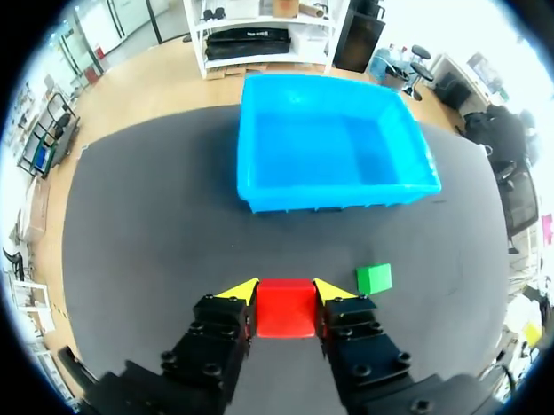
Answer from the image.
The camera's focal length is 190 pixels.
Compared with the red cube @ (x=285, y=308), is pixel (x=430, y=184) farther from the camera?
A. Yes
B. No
A
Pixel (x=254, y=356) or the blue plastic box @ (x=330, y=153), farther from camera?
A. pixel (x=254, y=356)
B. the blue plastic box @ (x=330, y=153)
B
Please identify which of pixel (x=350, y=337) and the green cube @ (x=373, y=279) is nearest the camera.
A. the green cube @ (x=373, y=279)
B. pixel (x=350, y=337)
B
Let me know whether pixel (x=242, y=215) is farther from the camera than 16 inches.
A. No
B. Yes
A
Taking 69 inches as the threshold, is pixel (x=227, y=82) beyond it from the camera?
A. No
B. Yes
A
